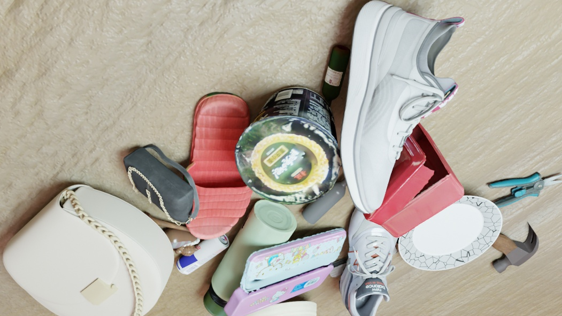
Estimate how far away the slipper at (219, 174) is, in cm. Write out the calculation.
Opposite edges: (218, 92), (218, 236)
Physical size across the view: about 21.0 cm
Apparent size = 236 - 92 = 144 px
Focal length: about 490 px
Distance from the camera = focal length * physical size / apparent size = 490 * 21.0 / 144 = 71.5 cm
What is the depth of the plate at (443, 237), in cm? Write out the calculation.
Opposite edges: (409, 265), (498, 208)
Physical size across the view: about 18.9 cm
Apparent size = sqrt((498 - 409)^2 + (265 - 208)^2) = 106 px
Distance from the camera = focal length * physical size / apparent size = 490 * 18.9 / 106 = 87.4 cm
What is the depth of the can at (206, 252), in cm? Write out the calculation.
Opposite edges: (178, 269), (227, 236)
Physical size across the view: about 9.9 cm
Apparent size = sqrt((227 - 178)^2 + (269 - 236)^2) = 59 px
Distance from the camera = focal length * physical size / apparent size = 490 * 9.9 / 59 = 82.2 cm
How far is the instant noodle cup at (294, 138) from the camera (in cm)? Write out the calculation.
Opposite edges: (288, 87), (288, 204)
Physical size across the view: about 15.7 cm
Apparent size = 204 - 87 = 117 px
Distance from the camera = focal length * physical size / apparent size = 490 * 15.7 / 117 = 65.8 cm
